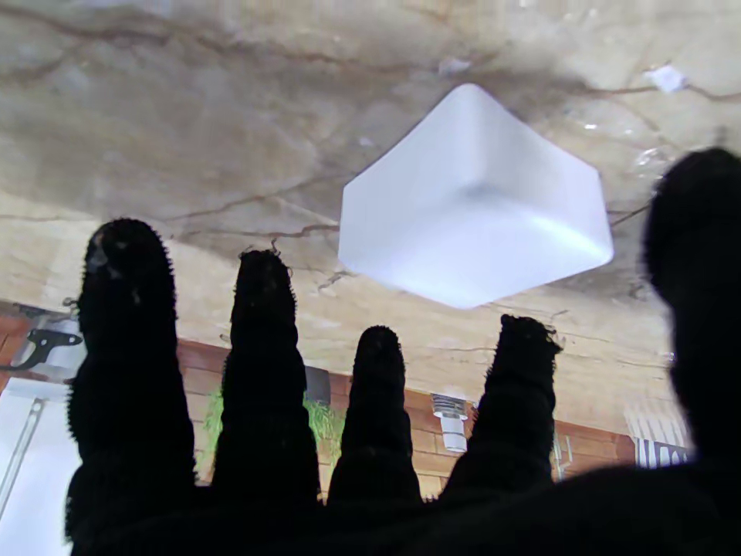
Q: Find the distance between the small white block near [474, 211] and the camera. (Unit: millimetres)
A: That's 99 mm.
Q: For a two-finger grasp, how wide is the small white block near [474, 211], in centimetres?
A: Best guess: 6.3 cm.
